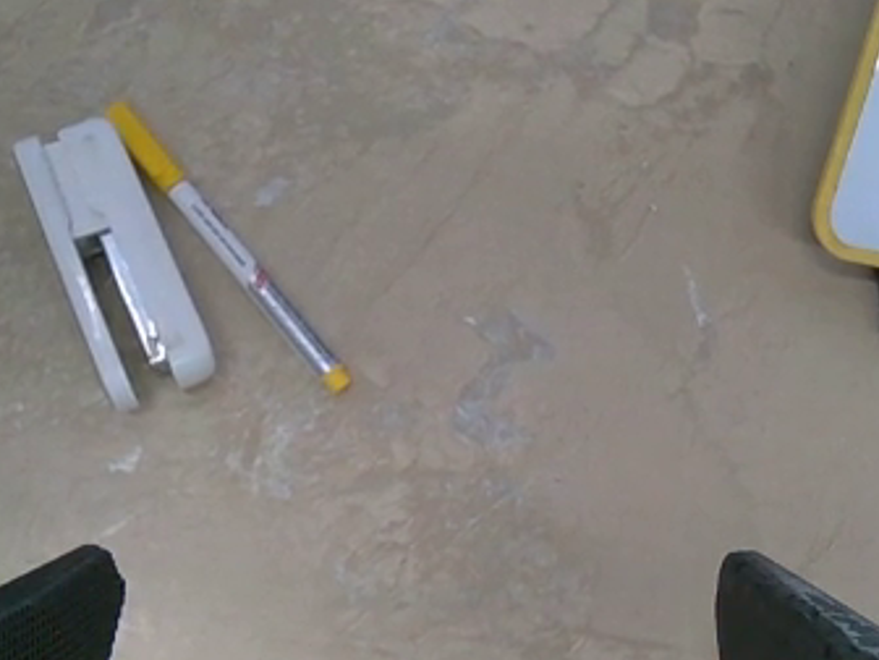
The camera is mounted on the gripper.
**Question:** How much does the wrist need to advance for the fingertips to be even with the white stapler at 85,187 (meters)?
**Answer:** 0.22 m.

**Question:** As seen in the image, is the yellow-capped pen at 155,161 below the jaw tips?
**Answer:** No.

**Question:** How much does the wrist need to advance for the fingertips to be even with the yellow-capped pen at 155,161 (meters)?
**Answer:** 0.25 m.

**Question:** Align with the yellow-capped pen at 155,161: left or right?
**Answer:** Left.

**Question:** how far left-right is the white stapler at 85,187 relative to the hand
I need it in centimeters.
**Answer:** Left 13 cm.

